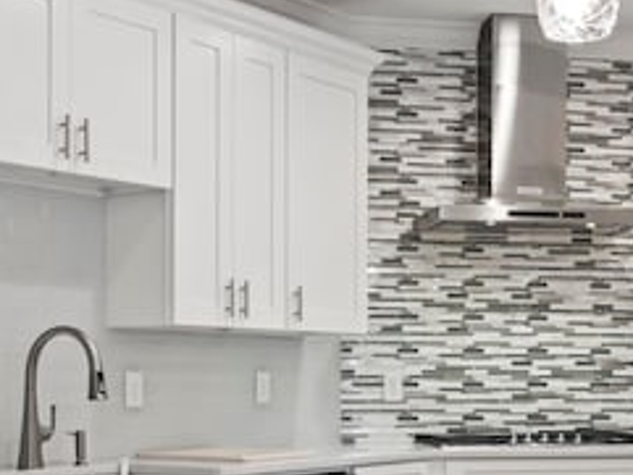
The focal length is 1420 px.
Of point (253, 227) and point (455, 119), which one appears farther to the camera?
point (455, 119)

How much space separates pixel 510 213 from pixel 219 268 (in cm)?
140

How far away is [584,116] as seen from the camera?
608cm

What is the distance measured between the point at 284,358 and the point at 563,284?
1311 millimetres

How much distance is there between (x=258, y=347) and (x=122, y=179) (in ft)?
3.93

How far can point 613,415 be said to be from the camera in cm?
598

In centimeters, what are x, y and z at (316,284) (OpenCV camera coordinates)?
(0, 18, 524)

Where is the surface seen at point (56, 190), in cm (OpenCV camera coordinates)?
(-83, -15, 462)

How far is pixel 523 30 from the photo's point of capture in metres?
5.84

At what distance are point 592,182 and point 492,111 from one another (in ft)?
1.89

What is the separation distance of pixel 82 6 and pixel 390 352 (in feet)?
7.12

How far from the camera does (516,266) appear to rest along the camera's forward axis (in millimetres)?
6029

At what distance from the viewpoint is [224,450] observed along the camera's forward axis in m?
4.86

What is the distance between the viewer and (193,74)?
472cm

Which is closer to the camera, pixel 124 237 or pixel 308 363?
pixel 124 237

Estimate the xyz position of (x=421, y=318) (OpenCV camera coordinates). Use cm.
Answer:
(44, 34, 590)

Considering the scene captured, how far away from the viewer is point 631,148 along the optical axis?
6103mm

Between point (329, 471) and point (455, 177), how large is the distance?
5.58 feet

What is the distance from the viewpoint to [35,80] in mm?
4153

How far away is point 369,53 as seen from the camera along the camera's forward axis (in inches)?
218

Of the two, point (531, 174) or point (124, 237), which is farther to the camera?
point (531, 174)
